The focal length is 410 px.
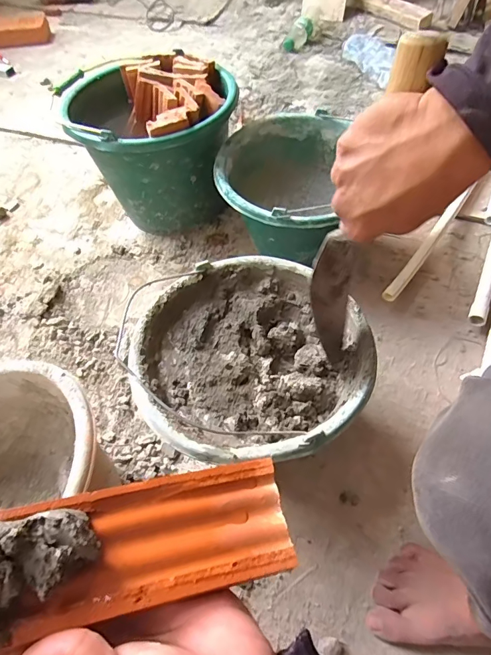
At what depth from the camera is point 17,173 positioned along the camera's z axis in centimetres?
97.7

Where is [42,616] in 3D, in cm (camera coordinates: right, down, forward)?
(-9.7, 13.9, 19.4)

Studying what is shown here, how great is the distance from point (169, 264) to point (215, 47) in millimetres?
978

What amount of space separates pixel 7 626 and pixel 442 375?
603 millimetres

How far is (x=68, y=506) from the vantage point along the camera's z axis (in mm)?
227

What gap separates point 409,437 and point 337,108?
0.890 metres

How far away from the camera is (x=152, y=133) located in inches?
24.15

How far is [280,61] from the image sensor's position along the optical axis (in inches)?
48.16

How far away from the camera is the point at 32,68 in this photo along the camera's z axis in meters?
1.287

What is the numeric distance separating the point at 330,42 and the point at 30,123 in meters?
0.958

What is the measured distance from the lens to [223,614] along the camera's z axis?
21.2 centimetres

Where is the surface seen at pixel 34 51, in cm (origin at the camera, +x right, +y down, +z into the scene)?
(-71.4, -93.2, 137.0)

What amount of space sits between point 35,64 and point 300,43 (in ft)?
2.821

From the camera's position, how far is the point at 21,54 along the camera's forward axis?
136.0cm

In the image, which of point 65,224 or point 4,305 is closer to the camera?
point 4,305

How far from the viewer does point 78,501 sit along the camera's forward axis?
22.8 centimetres

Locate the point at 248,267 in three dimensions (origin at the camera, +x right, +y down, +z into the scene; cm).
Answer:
(0.4, -8.0, 53.7)

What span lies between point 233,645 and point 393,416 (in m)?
0.447

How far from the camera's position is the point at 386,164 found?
10.51 inches

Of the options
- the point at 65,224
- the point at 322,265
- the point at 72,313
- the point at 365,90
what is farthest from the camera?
the point at 365,90

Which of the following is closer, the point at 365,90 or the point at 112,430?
the point at 112,430

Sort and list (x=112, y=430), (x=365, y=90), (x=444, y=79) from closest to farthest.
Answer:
(x=444, y=79)
(x=112, y=430)
(x=365, y=90)
